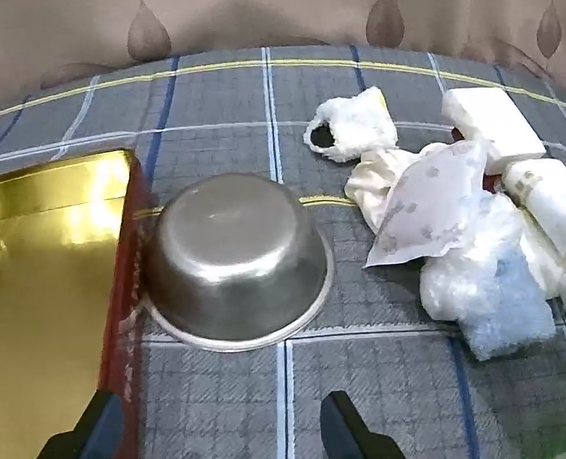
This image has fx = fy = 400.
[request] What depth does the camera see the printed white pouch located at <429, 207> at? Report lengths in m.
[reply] Around 0.226 meters.
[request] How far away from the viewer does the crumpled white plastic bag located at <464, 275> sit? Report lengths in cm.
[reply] Around 20.3 centimeters.
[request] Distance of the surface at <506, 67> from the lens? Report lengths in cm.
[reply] Around 48.1 centimeters.
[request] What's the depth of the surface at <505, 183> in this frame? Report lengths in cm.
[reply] Around 26.8 centimeters.
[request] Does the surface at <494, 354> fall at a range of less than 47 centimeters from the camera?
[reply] Yes.
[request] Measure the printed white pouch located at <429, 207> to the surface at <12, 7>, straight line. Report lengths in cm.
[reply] Around 49.1 centimeters.
